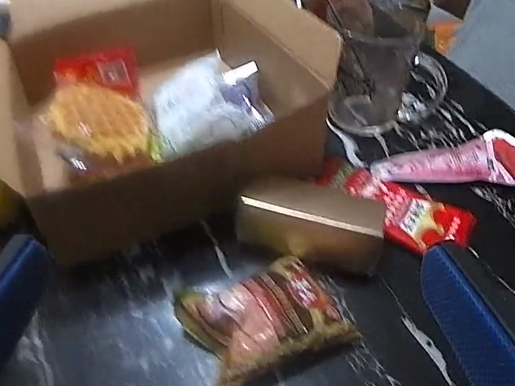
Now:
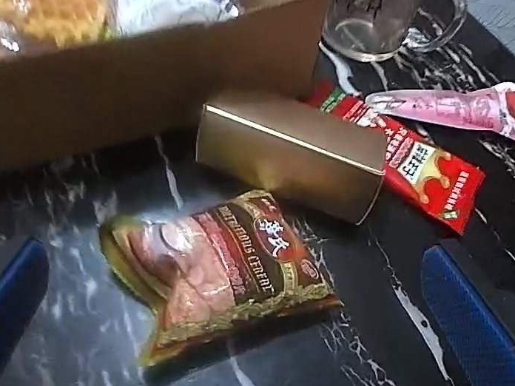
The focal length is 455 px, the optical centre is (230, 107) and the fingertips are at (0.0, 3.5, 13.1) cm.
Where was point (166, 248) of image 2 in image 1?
[224, 309]
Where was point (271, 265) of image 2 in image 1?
[303, 312]
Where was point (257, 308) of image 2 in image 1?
[296, 345]
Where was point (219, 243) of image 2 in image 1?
[262, 300]
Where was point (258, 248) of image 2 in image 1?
[292, 300]
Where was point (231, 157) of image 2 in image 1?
[265, 234]
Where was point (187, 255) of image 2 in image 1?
[240, 312]
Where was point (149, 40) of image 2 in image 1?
[192, 156]
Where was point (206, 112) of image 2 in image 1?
[241, 203]
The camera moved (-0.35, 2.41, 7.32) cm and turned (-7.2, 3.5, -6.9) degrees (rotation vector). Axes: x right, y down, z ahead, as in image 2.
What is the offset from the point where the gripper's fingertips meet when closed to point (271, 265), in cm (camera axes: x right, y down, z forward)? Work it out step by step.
Same point in image 1: (303, 312)
Lens distortion: too large to triangulate
Depth by eye ≈ 19.8 cm
Right of the camera ≈ 1.9 cm
Down from the camera ≈ 7.2 cm
From the fingertips = (right, down, depth) - fingertips = (1.9, 7.2, 19.8) - (0.0, 3.5, 13.1) = (1.9, 3.7, 6.7) cm
Between the fingers? no
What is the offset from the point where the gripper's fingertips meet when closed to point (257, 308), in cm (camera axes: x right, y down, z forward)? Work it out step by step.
Same point in image 1: (296, 345)
Lens distortion: too large to triangulate
Depth by eye ≈ 18.4 cm
Right of the camera ≈ 1.2 cm
Down from the camera ≈ 8.8 cm
From the fingertips = (right, down, depth) - fingertips = (1.2, 8.8, 18.4) - (0.0, 3.5, 13.1) = (1.2, 5.3, 5.3) cm
Between the fingers? no
